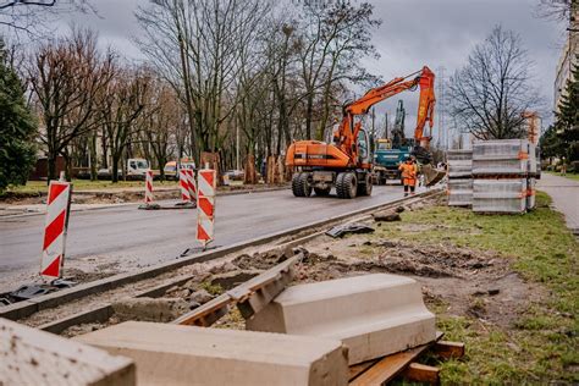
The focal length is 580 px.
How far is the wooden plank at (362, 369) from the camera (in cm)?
363.3
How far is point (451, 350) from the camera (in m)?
4.180
